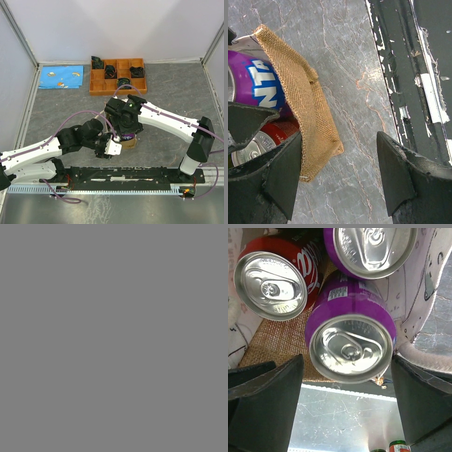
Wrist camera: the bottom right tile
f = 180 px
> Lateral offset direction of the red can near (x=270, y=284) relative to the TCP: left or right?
left
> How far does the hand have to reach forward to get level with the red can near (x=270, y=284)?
1.3 in
